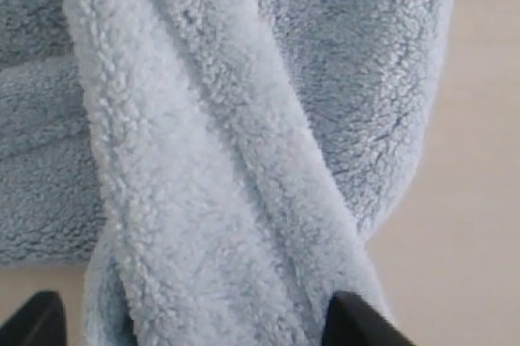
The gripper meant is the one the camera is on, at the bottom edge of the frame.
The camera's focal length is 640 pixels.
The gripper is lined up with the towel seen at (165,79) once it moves 0.6 centimetres left and 4.2 centimetres up.
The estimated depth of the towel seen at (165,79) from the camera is 13.5 centimetres.
